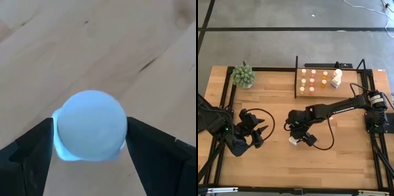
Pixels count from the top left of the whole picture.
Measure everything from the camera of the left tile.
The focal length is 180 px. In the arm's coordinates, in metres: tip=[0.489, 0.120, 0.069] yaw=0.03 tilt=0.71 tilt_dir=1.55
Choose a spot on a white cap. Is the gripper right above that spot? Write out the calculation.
White cap: at (91, 125)
Going straight down, the gripper lands at: (90, 127)
Error right in the picture ≈ -0.002 m
Error up in the picture ≈ -0.002 m
Picture right, in the arm's axes = (cos(yaw), sin(yaw)) = (cos(0.03), sin(0.03)) = (1.000, 0.030)
Picture up, in the arm's axes = (-sin(yaw), cos(yaw)) = (-0.030, 1.000)
Move = error right · picture right + error up · picture up = -0.002 · (1.000, 0.030) + (-0.002) · (-0.030, 1.000) = (-0.002, -0.002) m
Target = tip + move = (0.489, 0.120) + (-0.002, -0.002) = (0.487, 0.118) m
Distance to move = √((-0.002)² + (-0.002)²) = 0.003 m
Lined up (within 0.02 m)? 0.003 < 0.02, so yes
